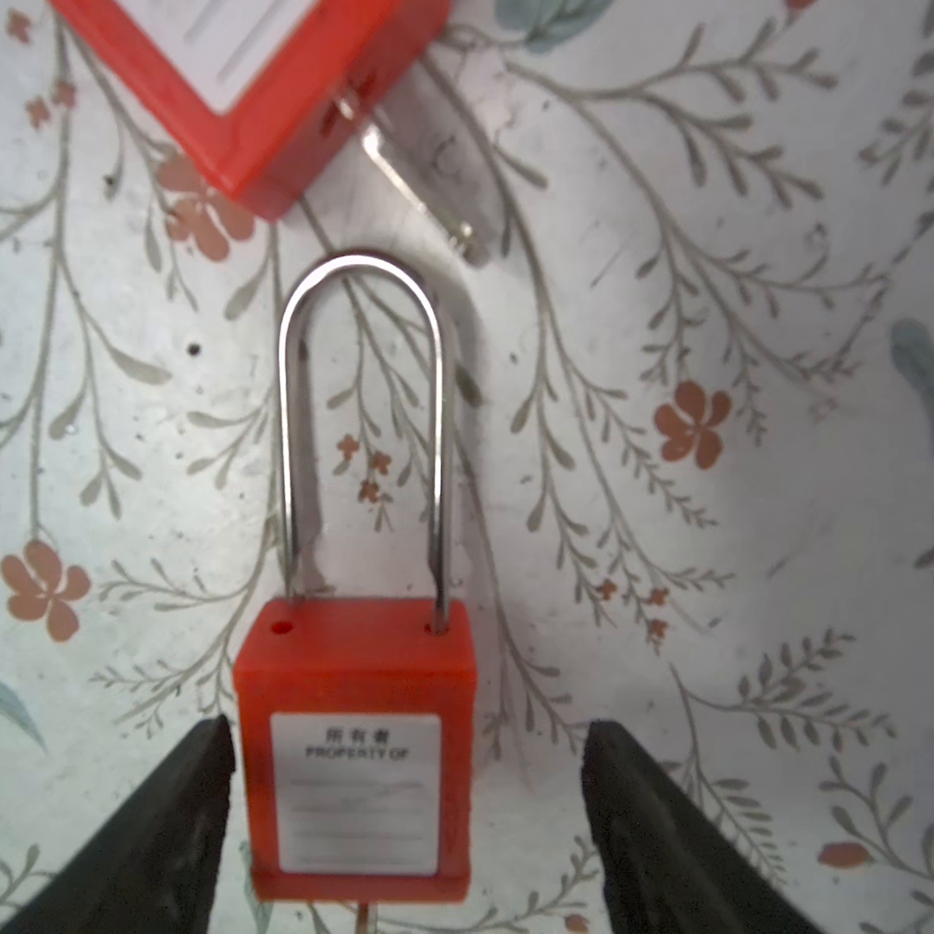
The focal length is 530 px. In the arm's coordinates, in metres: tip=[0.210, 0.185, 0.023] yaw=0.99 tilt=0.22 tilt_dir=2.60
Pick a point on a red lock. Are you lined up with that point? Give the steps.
Red lock: pixel (356, 672)
Where the gripper would land: (404, 751)
Error right in the image ~ -0.007 m
Error up in the image ~ 0.020 m
Image right, in the arm's axes = (cos(yaw), sin(yaw)) = (cos(0.99), sin(0.99)) = (0.549, 0.836)
Image up, in the arm's axes = (-sin(yaw), cos(yaw)) = (-0.836, 0.549)
Move = error right * image right + error up * image up = -0.007 * (0.549, 0.836) + 0.020 * (-0.836, 0.549) = (-0.021, 0.005) m
Target = tip + move = (0.210, 0.185) + (-0.021, 0.005) = (0.189, 0.190) m
Length of the move = sqrt((-0.021)**2 + 0.005**2) = 0.022 m
Lined up (within 0.02 m)? 0.022 >= 0.02, so no
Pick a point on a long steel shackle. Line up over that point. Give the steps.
Long steel shackle: pixel (360, 265)
Where the gripper would land: (404, 751)
Error right in the image ~ -0.007 m
Error up in the image ~ 0.078 m
Image right, in the arm's axes = (cos(yaw), sin(yaw)) = (cos(0.99), sin(0.99)) = (0.549, 0.836)
Image up, in the arm's axes = (-sin(yaw), cos(yaw)) = (-0.836, 0.549)
Move = error right * image right + error up * image up = -0.007 * (0.549, 0.836) + 0.078 * (-0.836, 0.549) = (-0.069, 0.037) m
Target = tip + move = (0.210, 0.185) + (-0.069, 0.037) = (0.141, 0.222) m
Length of the move = sqrt((-0.069)**2 + 0.037**2) = 0.078 m
Lined up to begin with (within 0.02 m)? 0.078 >= 0.02, so no
